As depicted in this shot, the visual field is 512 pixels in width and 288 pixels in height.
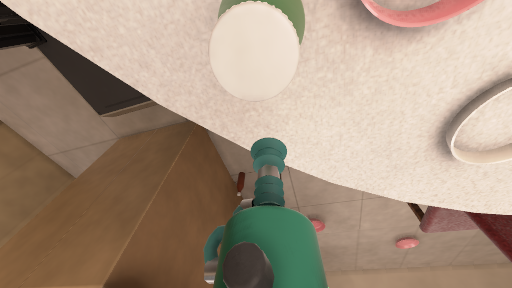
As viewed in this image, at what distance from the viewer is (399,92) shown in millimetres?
252

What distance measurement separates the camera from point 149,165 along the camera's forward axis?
954 mm

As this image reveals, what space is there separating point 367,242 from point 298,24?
2.806 m

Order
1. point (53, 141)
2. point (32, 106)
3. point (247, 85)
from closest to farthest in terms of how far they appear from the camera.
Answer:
point (247, 85)
point (32, 106)
point (53, 141)

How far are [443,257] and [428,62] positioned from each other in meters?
3.460

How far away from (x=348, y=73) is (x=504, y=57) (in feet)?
0.591

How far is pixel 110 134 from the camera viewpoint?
1386 millimetres

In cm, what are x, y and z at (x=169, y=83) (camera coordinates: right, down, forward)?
(-12.4, -8.7, 26.0)

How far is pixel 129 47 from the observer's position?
0.769 ft

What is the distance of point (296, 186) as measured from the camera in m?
1.648

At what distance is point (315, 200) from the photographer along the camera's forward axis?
1760 millimetres

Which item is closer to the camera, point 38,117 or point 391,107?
point 391,107

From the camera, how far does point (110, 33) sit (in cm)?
22.6

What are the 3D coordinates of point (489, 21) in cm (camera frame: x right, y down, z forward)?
(25.7, -13.5, 20.0)

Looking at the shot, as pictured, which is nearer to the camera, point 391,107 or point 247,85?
point 247,85

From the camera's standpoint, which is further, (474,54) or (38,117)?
(38,117)

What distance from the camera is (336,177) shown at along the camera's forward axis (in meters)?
0.357

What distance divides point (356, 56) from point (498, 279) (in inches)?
157.49

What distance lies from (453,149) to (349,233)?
2238 millimetres

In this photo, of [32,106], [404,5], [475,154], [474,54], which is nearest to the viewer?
[404,5]

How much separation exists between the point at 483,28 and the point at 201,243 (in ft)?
3.860

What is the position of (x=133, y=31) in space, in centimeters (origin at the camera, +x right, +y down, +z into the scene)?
(-15.0, -13.8, 22.3)

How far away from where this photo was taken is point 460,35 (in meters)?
0.209
